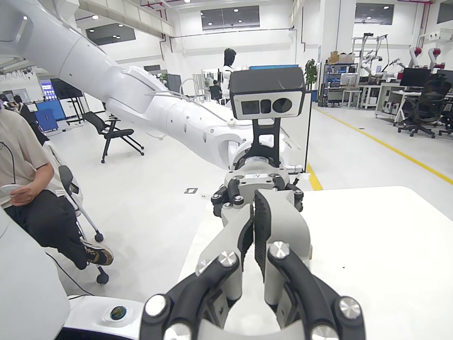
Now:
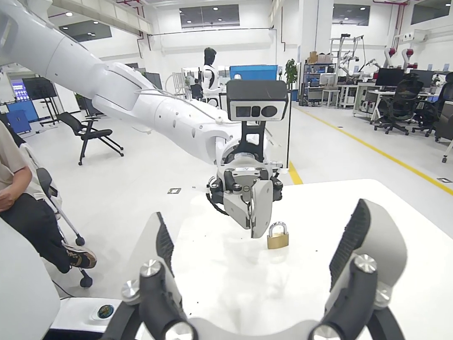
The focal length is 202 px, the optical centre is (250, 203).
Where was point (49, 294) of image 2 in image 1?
[56, 297]
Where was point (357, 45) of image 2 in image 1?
[380, 44]
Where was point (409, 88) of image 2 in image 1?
[436, 89]
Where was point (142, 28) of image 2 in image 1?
[165, 30]
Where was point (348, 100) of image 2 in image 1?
[370, 101]
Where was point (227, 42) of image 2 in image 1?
[247, 43]
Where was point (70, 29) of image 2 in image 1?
[97, 32]
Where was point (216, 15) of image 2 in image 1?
[237, 16]
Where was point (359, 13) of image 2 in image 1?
[382, 12]
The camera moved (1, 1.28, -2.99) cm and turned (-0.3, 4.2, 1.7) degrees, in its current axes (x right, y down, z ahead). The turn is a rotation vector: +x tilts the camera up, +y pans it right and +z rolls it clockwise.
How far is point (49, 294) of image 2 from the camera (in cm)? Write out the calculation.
In image 1: (56, 297)
Lens distortion: too large to triangulate
Depth ≈ 33.4 cm
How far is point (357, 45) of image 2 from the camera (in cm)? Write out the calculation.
In image 1: (380, 44)
Lens distortion: too large to triangulate
Depth ≈ 547.5 cm
